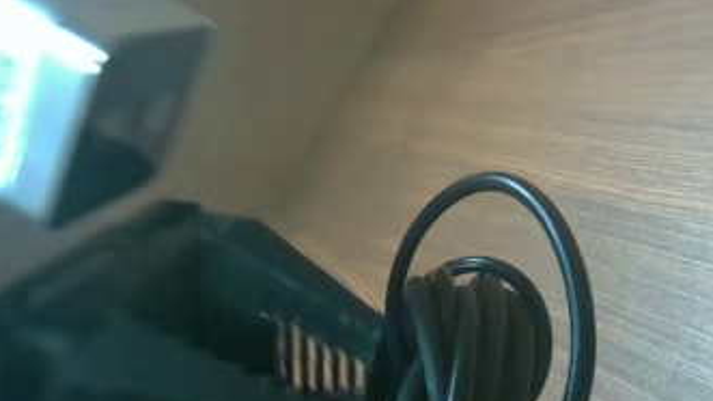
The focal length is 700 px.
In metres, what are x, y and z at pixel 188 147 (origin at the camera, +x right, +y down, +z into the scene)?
(-0.193, -0.061, 0.849)

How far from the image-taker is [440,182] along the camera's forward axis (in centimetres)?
55.8

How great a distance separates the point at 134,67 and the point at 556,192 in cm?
32.7

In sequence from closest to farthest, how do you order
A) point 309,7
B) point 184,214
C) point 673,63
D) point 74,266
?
1. point 74,266
2. point 184,214
3. point 673,63
4. point 309,7

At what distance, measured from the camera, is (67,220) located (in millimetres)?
149

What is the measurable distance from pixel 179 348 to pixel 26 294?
3.6 centimetres

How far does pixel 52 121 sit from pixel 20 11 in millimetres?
20

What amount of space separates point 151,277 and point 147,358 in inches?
1.31

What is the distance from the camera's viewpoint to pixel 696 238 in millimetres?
314

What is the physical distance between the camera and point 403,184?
2.017ft

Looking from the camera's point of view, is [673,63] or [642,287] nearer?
[642,287]

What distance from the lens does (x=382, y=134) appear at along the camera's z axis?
714mm

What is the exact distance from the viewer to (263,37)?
2.811ft

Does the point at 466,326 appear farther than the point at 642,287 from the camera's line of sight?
No

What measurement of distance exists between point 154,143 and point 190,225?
28 mm

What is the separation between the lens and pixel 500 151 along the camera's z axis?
1.652ft

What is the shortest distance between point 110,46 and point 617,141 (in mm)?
332

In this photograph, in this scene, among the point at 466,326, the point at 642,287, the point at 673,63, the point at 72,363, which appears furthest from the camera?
the point at 673,63

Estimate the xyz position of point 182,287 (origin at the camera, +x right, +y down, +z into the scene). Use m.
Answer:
(-0.043, 0.022, 0.179)

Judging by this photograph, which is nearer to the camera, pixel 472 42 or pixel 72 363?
pixel 72 363

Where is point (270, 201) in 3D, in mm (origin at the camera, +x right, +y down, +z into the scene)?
(-104, 2, 888)

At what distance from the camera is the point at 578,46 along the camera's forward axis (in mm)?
487

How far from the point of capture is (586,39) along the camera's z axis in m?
0.483
